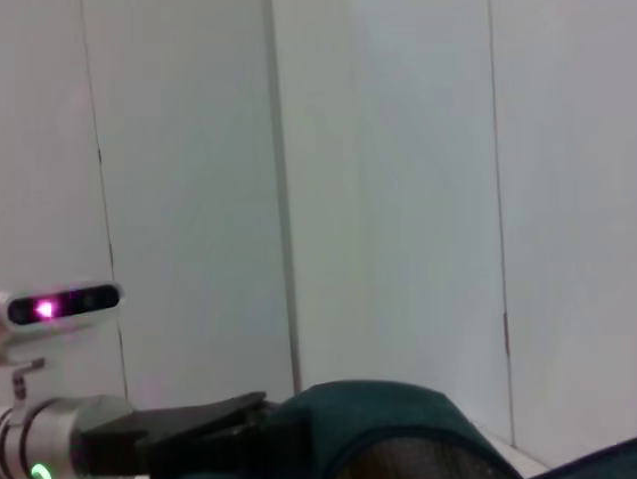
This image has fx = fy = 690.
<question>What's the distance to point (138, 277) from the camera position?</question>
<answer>1.42 meters</answer>
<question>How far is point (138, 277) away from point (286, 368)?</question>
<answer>0.37 meters</answer>
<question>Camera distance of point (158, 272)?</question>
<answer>1.43 meters</answer>
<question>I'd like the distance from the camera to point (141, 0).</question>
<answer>1.36 meters</answer>
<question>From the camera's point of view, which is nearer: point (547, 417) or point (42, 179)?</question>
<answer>point (547, 417)</answer>
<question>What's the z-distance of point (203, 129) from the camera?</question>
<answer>1.41 meters</answer>
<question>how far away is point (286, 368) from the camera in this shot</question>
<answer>1.51 meters</answer>
